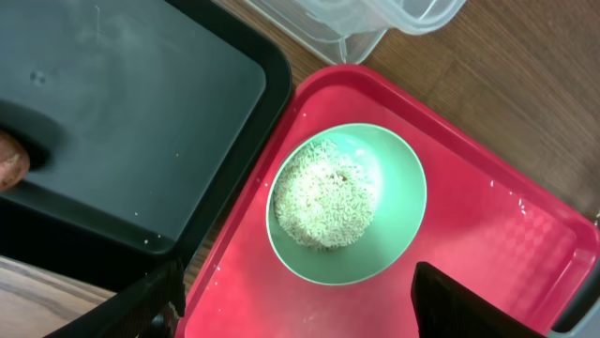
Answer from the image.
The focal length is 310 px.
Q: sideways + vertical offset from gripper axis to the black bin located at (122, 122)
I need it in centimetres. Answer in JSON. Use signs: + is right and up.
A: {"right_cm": -12.0, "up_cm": 1.1}
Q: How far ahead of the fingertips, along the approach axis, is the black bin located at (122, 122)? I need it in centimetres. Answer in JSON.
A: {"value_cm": 12.6}
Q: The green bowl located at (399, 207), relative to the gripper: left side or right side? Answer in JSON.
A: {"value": "right"}
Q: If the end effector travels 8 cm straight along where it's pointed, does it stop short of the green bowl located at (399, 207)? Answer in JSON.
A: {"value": true}
